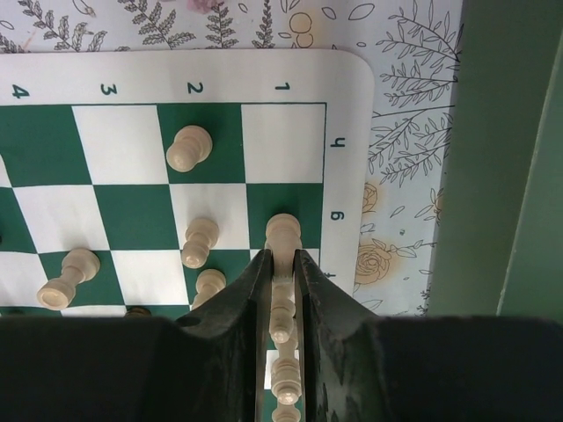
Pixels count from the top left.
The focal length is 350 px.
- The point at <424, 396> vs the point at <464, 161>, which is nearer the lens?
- The point at <424, 396>
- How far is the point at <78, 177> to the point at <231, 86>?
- 8.6 cm
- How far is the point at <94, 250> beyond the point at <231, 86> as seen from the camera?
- 3.4 cm
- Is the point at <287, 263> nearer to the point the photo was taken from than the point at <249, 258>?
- Yes
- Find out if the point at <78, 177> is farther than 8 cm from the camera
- Yes
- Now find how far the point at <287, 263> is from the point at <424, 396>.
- 11.8 cm
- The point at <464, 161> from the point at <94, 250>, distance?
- 18.6 cm
